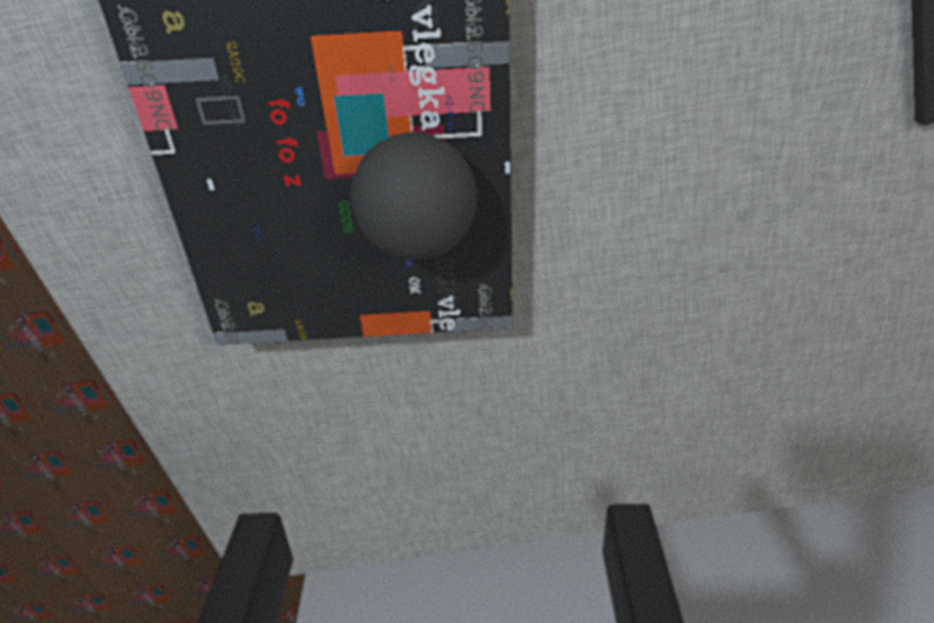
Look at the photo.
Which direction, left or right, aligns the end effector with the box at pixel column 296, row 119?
left

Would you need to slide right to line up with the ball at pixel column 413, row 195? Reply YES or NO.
NO

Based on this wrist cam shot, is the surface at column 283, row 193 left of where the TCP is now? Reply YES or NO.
YES

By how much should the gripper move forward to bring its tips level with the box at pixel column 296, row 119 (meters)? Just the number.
0.214

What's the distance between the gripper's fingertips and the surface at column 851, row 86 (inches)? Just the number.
13.0

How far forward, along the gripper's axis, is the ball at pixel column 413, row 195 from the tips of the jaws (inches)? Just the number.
6.4

